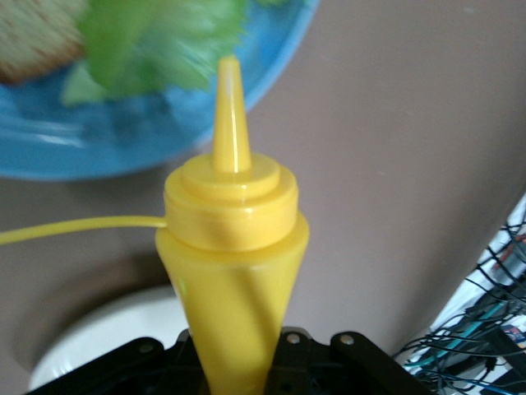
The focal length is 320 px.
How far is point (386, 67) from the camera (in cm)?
19.7
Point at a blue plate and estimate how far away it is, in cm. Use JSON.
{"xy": [50, 141], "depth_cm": 13.6}
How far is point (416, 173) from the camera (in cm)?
27.8
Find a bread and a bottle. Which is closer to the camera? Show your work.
Bread: at (41, 41), depth ≈ 10.8 cm
Bottle: at (233, 242), depth ≈ 8.1 cm
Compare the depths: 8.1 < 10.8
Answer: bottle
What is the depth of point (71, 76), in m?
0.120
